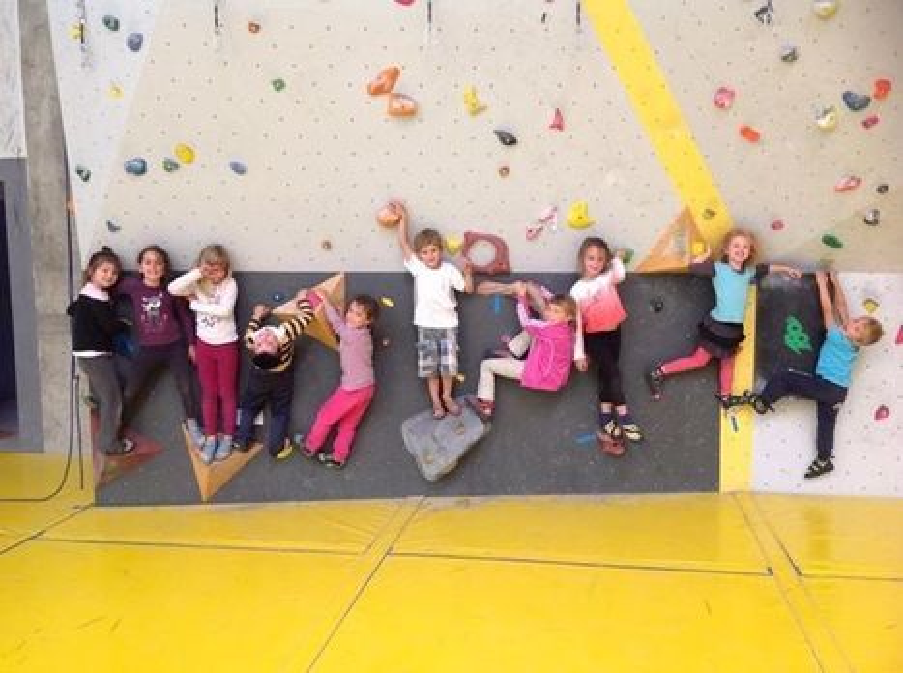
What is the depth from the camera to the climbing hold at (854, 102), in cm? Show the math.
Edges: (842, 100), (871, 100)
True size across the view: about 12.1 cm
Size in pixels = 871 - 842 = 29 px
Focal length: about 840 px
Depth = focal length * true size / size in pixels = 840 * 12.1 / 29 = 350.5 cm
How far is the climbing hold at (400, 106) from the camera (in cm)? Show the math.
Edges: (386, 106), (418, 106)
True size across the view: about 13.4 cm
Size in pixels = 418 - 386 = 32 px
Depth = focal length * true size / size in pixels = 840 * 13.4 / 32 = 351.8 cm
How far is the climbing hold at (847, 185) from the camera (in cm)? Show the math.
Edges: (834, 188), (862, 179)
True size across the view: about 12.4 cm
Size in pixels = sqrt((862 - 834)^2 + (188 - 179)^2) = 29 px
Depth = focal length * true size / size in pixels = 840 * 12.4 / 29 = 359.2 cm
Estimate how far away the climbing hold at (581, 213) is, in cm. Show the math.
Edges: (580, 200), (580, 230)
True size across the view: about 12.9 cm
Size in pixels = 230 - 200 = 30 px
Depth = focal length * true size / size in pixels = 840 * 12.9 / 30 = 361.2 cm
